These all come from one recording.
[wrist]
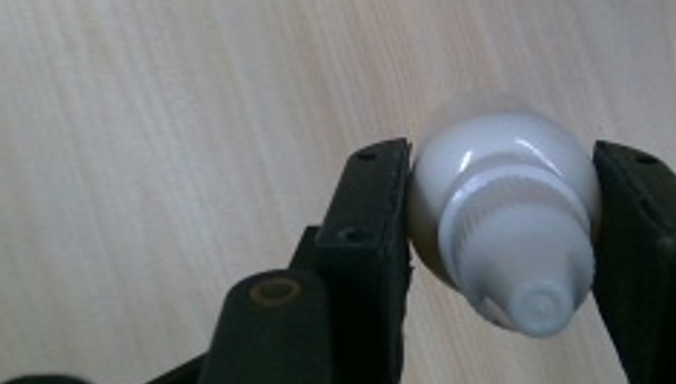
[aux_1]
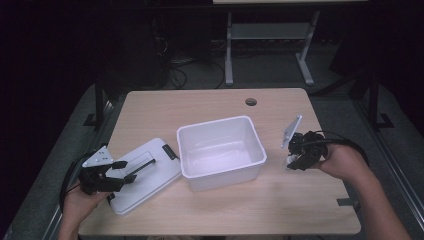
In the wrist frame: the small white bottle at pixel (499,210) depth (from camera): 2.8 inches.
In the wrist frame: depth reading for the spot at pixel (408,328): 8.9 inches.
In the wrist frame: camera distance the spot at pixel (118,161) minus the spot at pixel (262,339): 6.1 inches.
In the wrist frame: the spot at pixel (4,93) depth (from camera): 8.5 inches.
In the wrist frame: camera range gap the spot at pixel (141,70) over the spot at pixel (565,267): 5.8 inches.
